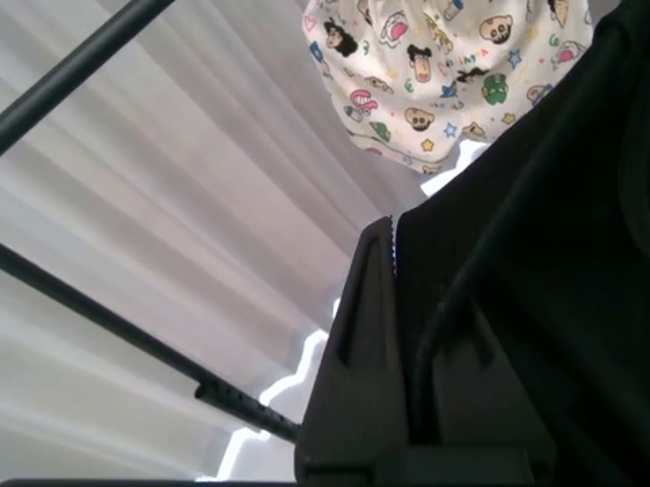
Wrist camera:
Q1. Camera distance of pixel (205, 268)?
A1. About 1175 mm

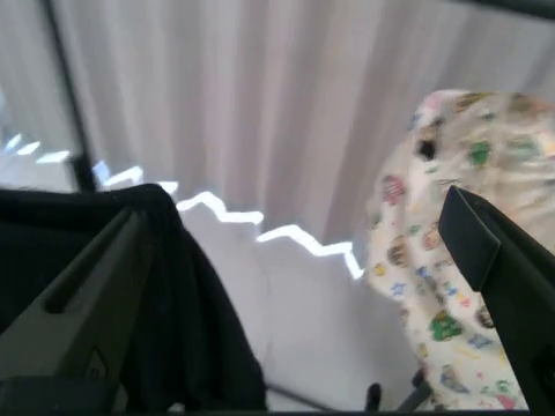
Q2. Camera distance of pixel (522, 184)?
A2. About 413 mm

